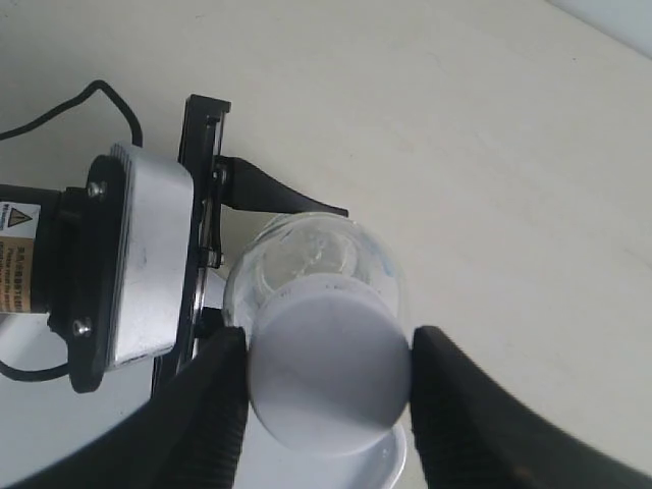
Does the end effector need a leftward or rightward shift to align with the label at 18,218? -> Left.
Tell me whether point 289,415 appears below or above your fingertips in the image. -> Below.
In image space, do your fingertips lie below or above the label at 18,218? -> Below.
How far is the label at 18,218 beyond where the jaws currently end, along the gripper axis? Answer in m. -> 0.08 meters.
